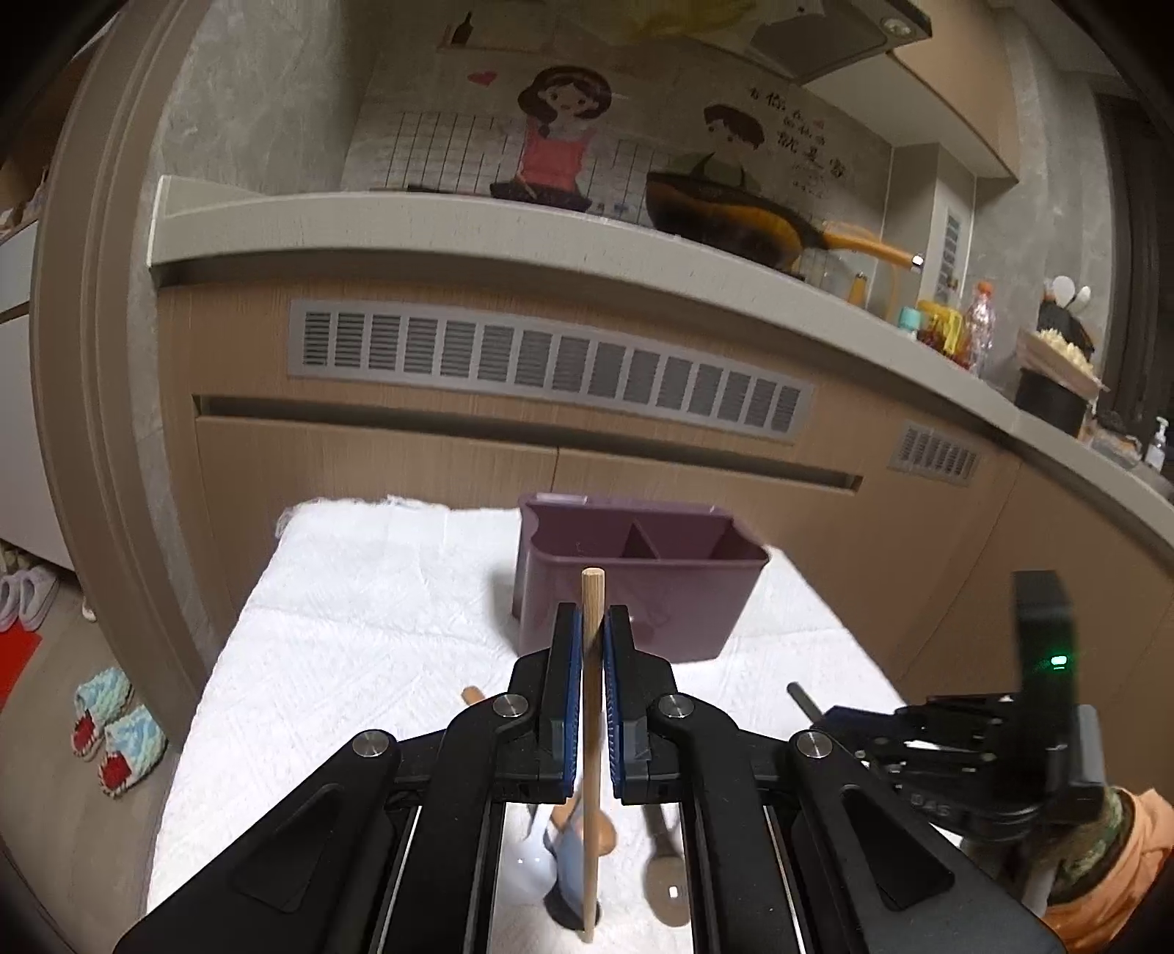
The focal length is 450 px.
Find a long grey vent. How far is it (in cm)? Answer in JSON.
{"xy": [393, 343], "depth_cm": 39.4}
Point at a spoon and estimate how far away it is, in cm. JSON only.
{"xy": [666, 879], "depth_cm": 18.5}
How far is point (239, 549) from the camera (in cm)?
45.4
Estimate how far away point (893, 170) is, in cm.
82.7
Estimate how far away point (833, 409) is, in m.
0.514
